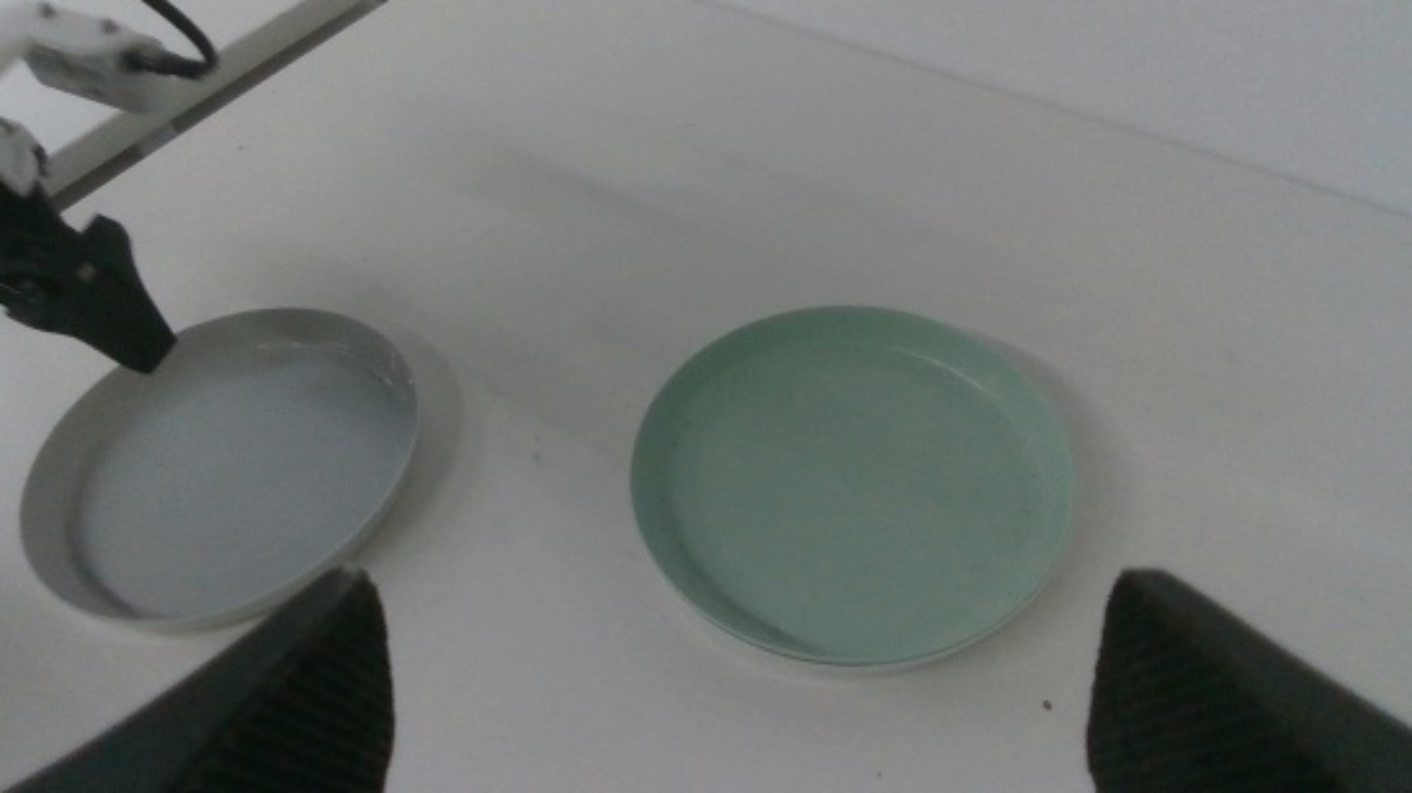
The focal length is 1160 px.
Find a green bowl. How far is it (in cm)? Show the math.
Location: (854, 477)
Edge pixels: (632, 486), (1073, 486)
Size in pixels = 1073 - 632 = 441 px
Real size ≈ 18.4 cm
Distance = focal length × real size / size in pixels = 1160 × 18.4 / 441 = 48.4 cm
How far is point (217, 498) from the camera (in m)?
0.542
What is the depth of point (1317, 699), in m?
0.090
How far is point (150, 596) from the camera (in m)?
0.509
